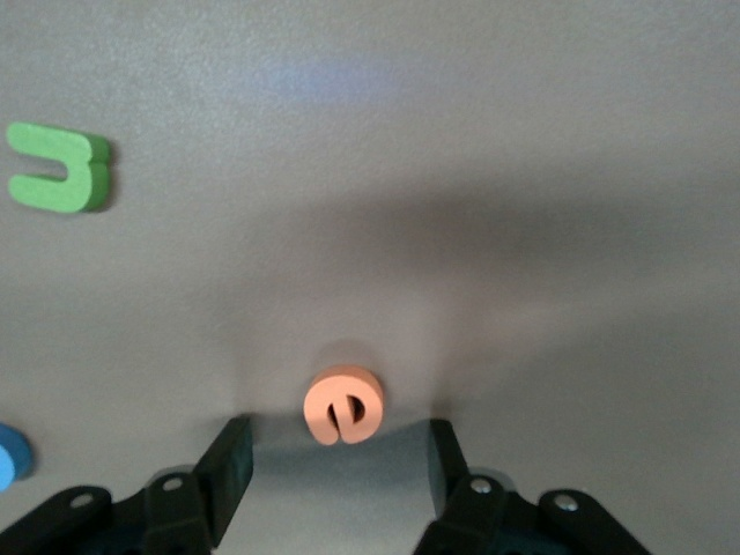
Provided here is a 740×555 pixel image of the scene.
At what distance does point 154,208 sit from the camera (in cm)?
13.6

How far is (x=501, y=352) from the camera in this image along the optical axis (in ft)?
0.47

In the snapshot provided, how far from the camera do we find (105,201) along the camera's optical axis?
0.14m

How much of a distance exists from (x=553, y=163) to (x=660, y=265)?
4.6 centimetres

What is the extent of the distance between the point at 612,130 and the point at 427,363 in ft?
0.29

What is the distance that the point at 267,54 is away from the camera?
123 millimetres

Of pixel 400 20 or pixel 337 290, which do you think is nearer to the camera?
pixel 400 20

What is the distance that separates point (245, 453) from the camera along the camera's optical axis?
148 millimetres

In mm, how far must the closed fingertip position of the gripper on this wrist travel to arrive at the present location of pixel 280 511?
35

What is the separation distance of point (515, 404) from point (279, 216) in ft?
0.32

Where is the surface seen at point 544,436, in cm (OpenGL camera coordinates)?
(5.8, -5.4, -15.1)

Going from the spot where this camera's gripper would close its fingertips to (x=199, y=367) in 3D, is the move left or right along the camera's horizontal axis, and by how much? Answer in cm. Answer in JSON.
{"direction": "left", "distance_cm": 4.7}

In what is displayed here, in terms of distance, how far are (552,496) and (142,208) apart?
0.14 m

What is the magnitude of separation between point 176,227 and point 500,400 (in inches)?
4.64

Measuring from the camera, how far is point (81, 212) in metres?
0.14

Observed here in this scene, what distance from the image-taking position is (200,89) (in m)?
0.13

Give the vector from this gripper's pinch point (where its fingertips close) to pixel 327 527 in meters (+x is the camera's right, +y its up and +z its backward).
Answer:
(-0.006, -0.033, -0.002)

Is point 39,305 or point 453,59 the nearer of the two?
point 453,59

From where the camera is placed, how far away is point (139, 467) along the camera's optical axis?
0.530ft

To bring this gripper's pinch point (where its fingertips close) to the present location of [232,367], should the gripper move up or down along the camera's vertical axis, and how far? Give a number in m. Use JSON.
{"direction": "up", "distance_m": 0.030}

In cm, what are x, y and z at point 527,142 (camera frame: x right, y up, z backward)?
(4.4, 3.9, -12.7)

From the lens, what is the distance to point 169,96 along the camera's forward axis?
0.13 metres

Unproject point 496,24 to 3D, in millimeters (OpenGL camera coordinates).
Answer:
(33, 68, -119)

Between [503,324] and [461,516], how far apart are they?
6.1 centimetres
